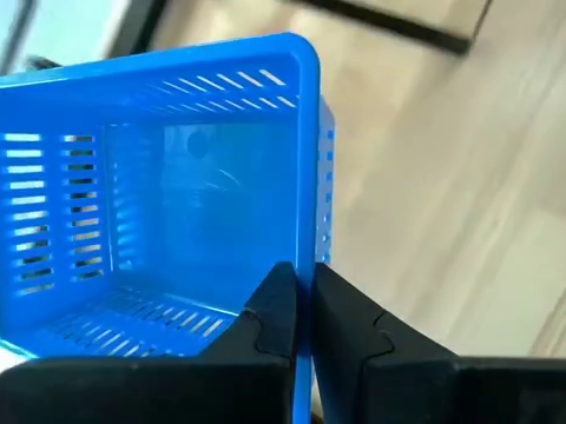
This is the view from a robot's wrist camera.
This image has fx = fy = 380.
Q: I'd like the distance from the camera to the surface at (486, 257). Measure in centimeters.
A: 22.1 cm.
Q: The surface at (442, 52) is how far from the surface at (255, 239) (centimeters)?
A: 16.5 cm.
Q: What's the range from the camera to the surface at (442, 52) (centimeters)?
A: 22.8 cm.
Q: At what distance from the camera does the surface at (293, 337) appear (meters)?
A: 0.064 m.
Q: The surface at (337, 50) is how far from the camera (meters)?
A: 0.245 m.
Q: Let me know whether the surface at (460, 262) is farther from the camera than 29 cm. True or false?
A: False.
